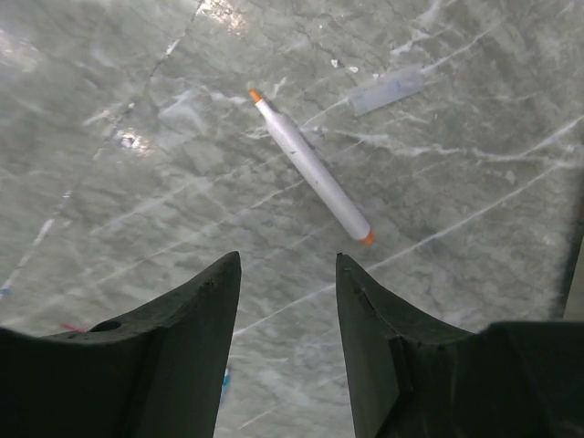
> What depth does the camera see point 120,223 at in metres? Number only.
0.211
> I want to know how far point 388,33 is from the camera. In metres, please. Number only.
0.189
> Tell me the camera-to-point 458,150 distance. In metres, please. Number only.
0.215
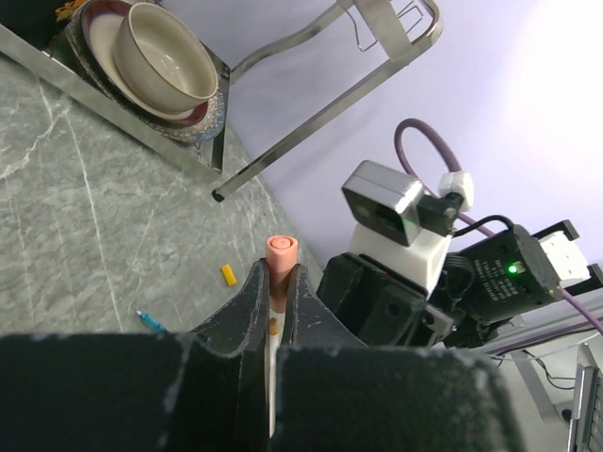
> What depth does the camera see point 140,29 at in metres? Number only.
0.512
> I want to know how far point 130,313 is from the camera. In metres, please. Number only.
0.387
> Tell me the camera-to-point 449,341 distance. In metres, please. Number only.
0.312
